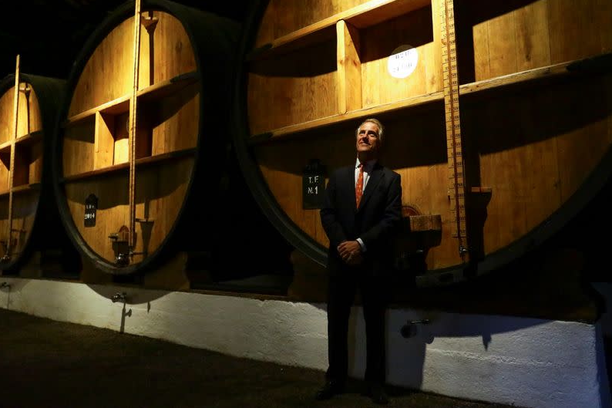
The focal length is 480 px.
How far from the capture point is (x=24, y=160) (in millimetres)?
5198

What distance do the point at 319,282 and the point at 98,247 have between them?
2.26m

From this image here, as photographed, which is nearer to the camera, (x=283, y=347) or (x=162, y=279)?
(x=283, y=347)

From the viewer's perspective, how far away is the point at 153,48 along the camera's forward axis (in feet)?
11.9

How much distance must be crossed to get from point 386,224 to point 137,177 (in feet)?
7.61

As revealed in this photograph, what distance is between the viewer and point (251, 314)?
3009mm

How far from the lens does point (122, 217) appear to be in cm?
379

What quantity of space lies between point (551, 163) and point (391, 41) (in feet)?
3.25

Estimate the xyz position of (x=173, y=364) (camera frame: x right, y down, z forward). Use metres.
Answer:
(-0.81, 0.98, 2.90)

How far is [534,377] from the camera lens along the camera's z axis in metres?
1.94

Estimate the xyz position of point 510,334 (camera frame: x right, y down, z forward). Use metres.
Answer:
(0.86, 0.55, 2.01)

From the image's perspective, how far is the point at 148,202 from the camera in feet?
11.7

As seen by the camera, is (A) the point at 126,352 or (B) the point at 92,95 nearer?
(A) the point at 126,352

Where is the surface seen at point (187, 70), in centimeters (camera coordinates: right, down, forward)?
(-83, -93, 333)

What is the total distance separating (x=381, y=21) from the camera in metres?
2.43

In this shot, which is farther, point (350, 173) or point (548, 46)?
point (350, 173)

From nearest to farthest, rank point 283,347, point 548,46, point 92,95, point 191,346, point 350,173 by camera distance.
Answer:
point 548,46 < point 350,173 < point 283,347 < point 191,346 < point 92,95

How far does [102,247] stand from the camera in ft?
13.1

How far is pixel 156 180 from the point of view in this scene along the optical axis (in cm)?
353

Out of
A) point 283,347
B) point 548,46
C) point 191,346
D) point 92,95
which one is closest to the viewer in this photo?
point 548,46

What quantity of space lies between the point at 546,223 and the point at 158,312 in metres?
2.80

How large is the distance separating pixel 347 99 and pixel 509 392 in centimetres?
152

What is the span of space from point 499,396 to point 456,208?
2.70ft
